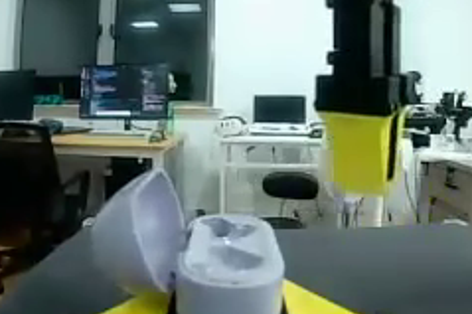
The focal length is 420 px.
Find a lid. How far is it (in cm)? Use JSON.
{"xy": [139, 228], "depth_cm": 10.1}
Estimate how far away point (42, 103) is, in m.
2.960
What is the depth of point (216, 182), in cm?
282.0
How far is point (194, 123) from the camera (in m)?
2.817
